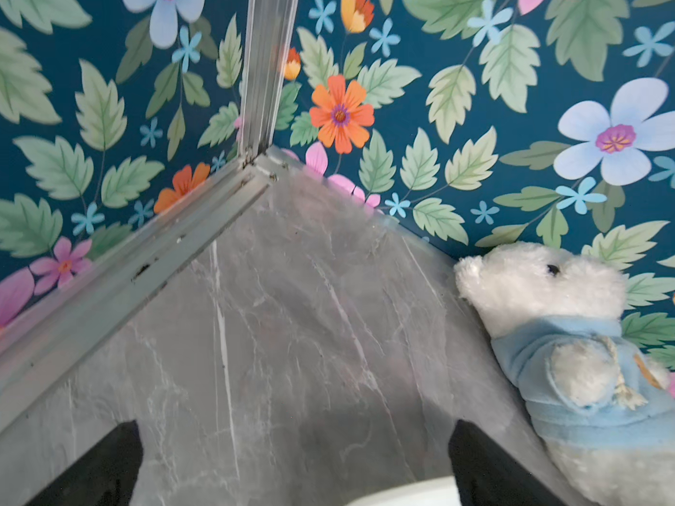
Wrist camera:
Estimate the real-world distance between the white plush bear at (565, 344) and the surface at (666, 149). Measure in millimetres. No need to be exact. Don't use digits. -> One hundred eighty-one millimetres
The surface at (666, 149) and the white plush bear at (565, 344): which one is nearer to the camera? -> The white plush bear at (565, 344)
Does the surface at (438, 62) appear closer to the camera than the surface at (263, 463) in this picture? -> No
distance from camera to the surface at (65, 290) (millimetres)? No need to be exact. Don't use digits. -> Two hundred sixty-two millimetres
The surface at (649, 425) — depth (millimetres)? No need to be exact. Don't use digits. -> Two hundred fifty-two millimetres
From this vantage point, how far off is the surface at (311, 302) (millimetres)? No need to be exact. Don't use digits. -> Three hundred twenty-seven millimetres
